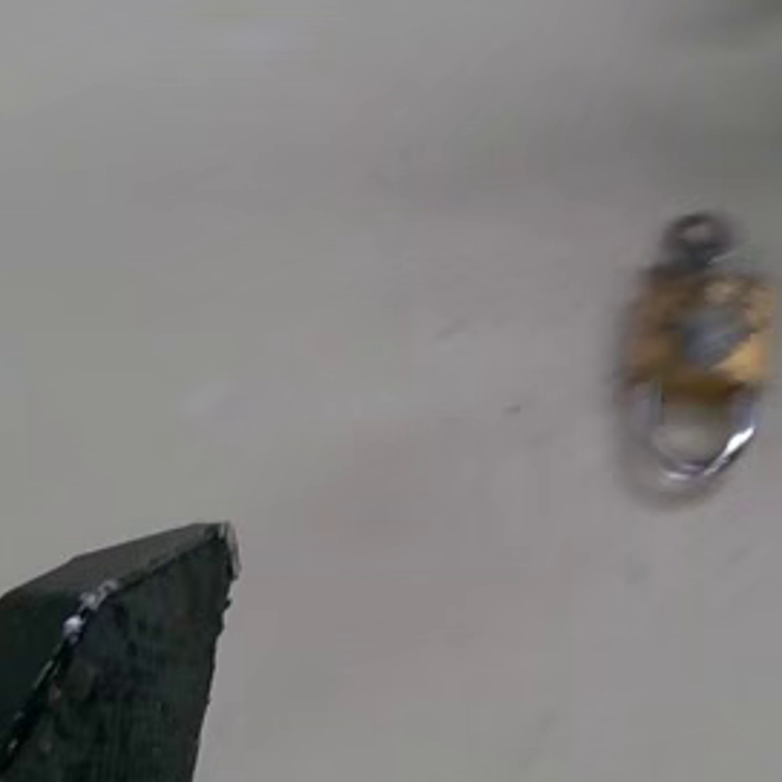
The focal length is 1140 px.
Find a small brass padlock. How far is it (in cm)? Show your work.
Pixel: (697, 355)
Endpoints: (628, 345), (768, 354)
Span in the image = sqrt((768 - 628)^2 + (354 - 345)^2) = 140 px
True span ≈ 2.4 cm
Distance = focal length * true span / span in the image = 1140 * 2.4 / 140 = 19.5 cm
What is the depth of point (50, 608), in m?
0.073
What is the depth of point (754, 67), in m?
0.220
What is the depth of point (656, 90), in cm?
21.8
